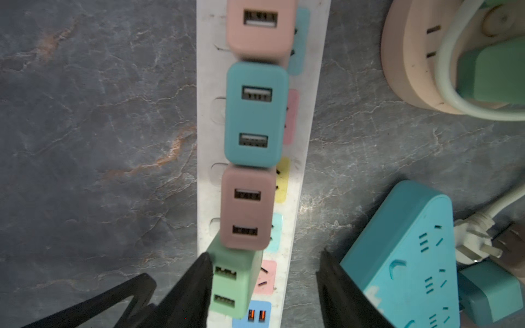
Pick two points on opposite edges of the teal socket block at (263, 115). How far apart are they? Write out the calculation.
Physical size: about 2.8 cm
Opposite edges: (225, 112), (285, 117)
Apparent size = sqrt((285 - 225)^2 + (117 - 112)^2) = 60 px
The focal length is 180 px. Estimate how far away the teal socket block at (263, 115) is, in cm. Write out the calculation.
Distance = focal length * physical size / apparent size = 180 * 2.8 / 60 = 8.4 cm
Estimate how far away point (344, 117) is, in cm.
15.4
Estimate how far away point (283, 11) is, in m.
0.08
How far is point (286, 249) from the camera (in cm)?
16.0
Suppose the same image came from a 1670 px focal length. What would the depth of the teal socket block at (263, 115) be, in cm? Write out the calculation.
Distance = focal length * physical size / apparent size = 1670 * 2.8 / 60 = 77.9 cm
